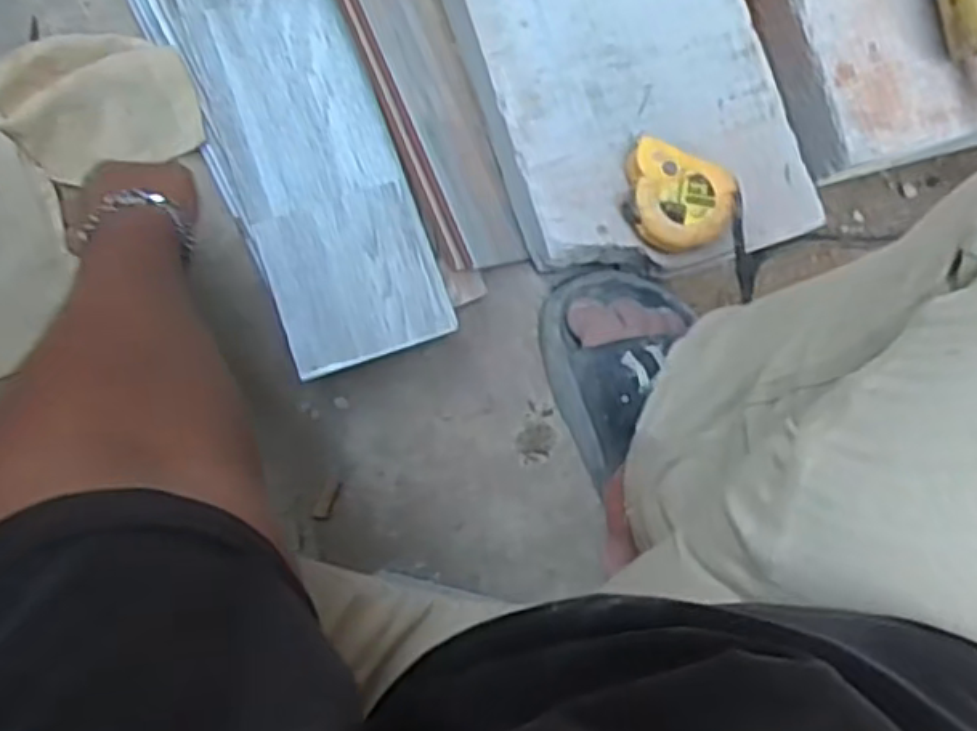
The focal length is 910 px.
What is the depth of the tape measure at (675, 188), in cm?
62.6
